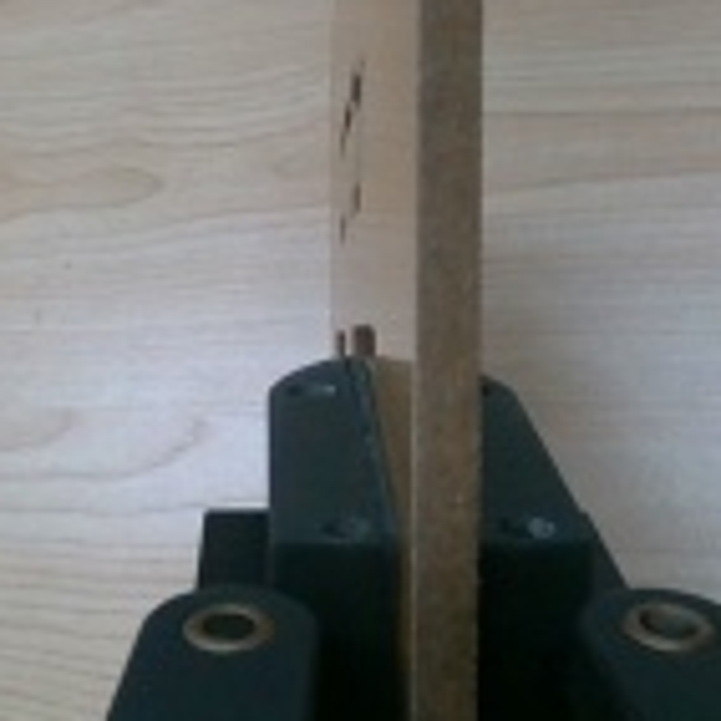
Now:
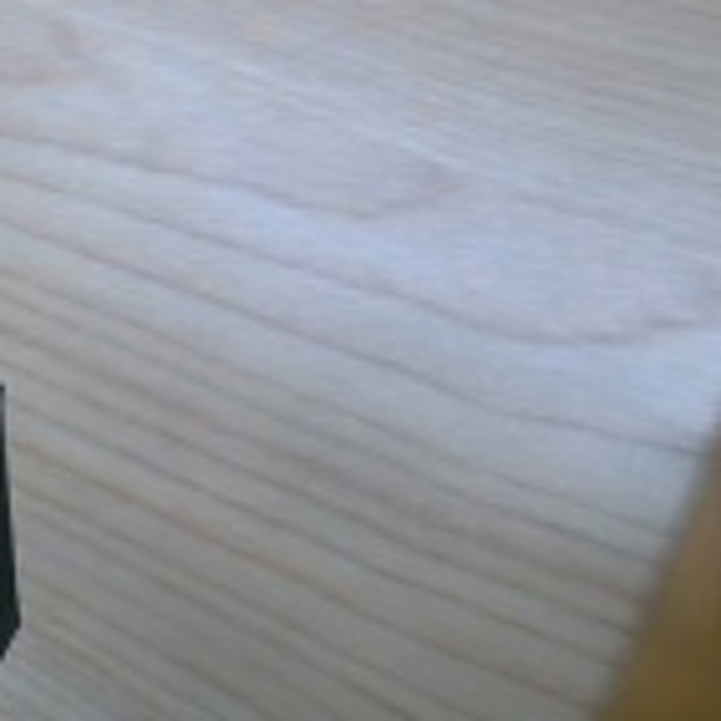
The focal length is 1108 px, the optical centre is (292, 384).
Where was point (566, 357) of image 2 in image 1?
[142, 478]
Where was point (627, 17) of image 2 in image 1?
[134, 311]
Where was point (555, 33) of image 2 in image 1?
[106, 328]
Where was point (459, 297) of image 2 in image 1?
[91, 466]
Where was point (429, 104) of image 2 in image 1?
[59, 380]
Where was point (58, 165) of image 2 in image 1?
out of view
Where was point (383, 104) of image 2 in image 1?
[39, 387]
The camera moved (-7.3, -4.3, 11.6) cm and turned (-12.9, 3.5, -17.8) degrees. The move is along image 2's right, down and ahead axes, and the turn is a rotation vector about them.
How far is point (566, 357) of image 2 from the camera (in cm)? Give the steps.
Same point in image 1: (142, 478)
Lens distortion: small
Without the rotation = (142, 478) rotated by (12.9, -3.5, 17.8) degrees = (88, 168)
Parallax in x = 88 − 566 = -478 px
Pixels from centre = 88 − 292 = -204 px
Depth = (focal length × move right − pixels from centre × move ahead) / parallax = (1108 × (-7.3) − (-204) × 11.6) / (-478) = (-8088.4 − (-2366.4)) / (-478) = -5722 / (-478) = 12.0 cm
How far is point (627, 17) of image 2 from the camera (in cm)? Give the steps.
Same point in image 1: (134, 311)
Lens distortion: small
Without the rotation = (134, 311) rotated by (12.9, -3.5, 17.8) degrees = (128, -5)
Parallax in x = 128 − 627 = -499 px
Pixels from centre = 128 − 292 = -164 px
Depth = (focal length × move right − pixels from centre × move ahead) / parallax = (1108 × (-7.3) − (-164) × 11.6) / (-499) = (-8088.4 − (-1902.4)) / (-499) = -6186 / (-499) = 12.4 cm
